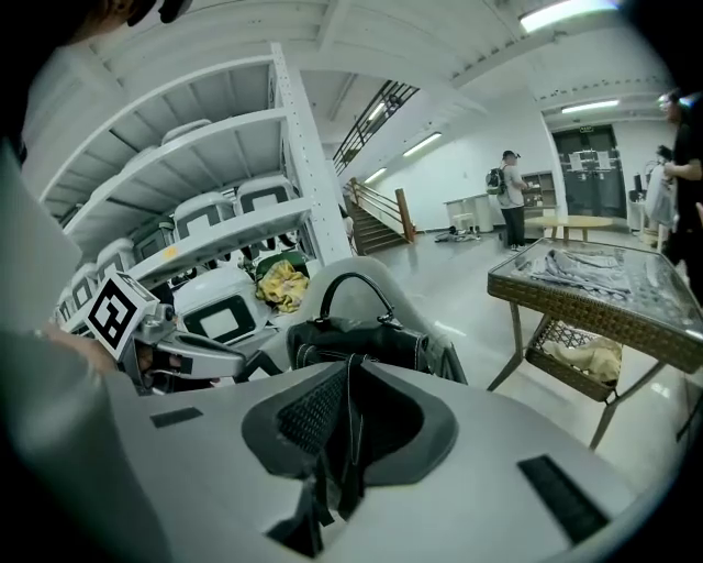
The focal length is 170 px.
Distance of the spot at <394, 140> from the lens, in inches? 136.8 inches.
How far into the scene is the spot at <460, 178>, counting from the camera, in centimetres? 304.7 centimetres.
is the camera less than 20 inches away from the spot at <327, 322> Yes.
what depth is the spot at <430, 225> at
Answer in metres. 4.060 metres.
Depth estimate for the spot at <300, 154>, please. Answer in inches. 21.3 inches.
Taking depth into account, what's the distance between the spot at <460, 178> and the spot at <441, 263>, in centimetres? 252.5 centimetres.
